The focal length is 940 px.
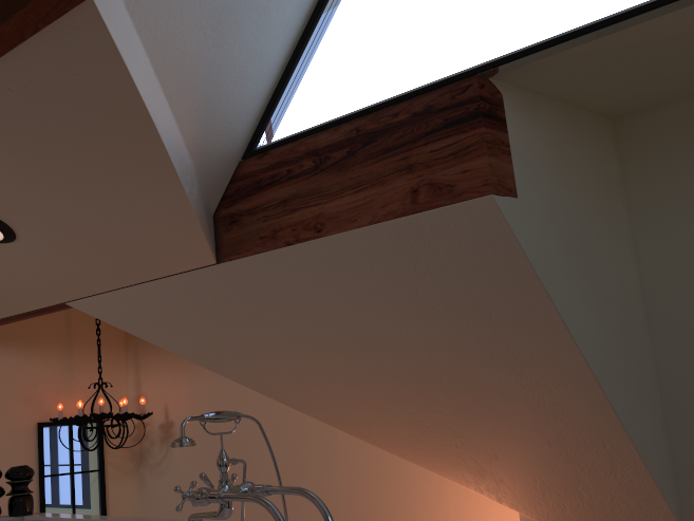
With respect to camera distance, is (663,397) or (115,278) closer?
(663,397)

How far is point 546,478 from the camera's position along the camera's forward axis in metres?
3.22

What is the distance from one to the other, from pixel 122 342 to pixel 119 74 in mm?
3760

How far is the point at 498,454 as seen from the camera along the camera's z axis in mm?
3274

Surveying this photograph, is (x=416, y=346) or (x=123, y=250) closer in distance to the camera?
(x=416, y=346)

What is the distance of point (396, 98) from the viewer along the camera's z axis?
9.50ft

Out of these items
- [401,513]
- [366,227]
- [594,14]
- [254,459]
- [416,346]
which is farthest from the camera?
[254,459]

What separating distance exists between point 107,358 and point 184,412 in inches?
28.4

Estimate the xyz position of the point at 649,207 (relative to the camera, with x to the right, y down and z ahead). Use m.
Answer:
(1.00, -0.18, 3.17)

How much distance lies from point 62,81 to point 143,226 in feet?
2.55

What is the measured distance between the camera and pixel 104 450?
5.84 m

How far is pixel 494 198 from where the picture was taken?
2.64 meters

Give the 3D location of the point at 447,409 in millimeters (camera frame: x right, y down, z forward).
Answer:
(343, 512, 3264)

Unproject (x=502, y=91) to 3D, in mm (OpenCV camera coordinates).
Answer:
(458, -501, 2802)

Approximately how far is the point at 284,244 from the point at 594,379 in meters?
1.09

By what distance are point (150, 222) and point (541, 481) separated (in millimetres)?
1622

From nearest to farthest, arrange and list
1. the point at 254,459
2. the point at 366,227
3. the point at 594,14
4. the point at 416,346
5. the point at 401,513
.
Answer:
the point at 594,14
the point at 366,227
the point at 416,346
the point at 401,513
the point at 254,459

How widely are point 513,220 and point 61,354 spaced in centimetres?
387

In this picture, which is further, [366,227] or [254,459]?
[254,459]

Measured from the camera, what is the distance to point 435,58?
2.87m

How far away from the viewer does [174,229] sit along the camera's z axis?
3299mm

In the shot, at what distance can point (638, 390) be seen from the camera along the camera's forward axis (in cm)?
302

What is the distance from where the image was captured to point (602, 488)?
3.12 metres
